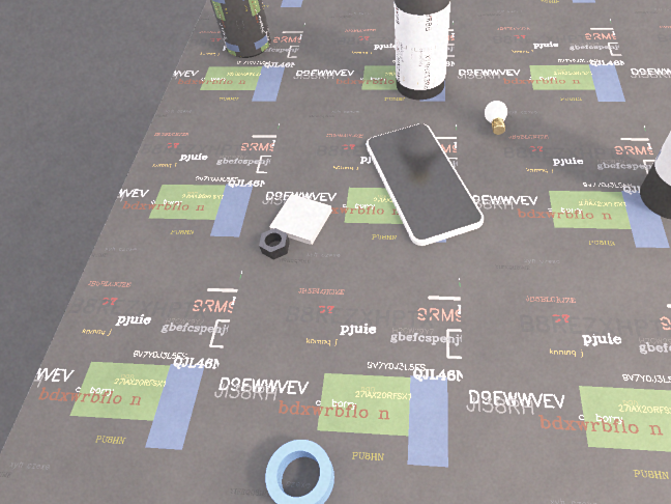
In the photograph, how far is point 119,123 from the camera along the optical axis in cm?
214.4

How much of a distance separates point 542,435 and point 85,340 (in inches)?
15.87

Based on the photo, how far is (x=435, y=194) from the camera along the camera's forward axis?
53.3cm

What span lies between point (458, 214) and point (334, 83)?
262 mm

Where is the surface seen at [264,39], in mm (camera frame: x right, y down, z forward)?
(-93, -282, 702)

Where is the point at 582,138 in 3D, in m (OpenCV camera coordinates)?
(0.275, -0.127, 0.565)

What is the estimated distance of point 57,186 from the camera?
6.491 feet

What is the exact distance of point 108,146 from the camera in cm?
207.3

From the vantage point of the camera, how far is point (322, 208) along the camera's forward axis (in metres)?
0.539

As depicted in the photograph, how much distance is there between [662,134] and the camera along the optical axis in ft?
1.822

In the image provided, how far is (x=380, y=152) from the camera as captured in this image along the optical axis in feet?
1.887

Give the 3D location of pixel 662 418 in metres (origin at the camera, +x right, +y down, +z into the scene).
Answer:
(0.254, 0.129, 0.390)

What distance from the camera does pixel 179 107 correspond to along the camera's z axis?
0.670 meters

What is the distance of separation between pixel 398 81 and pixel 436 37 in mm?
80

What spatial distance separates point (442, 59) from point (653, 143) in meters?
0.251

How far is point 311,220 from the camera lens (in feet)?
1.746
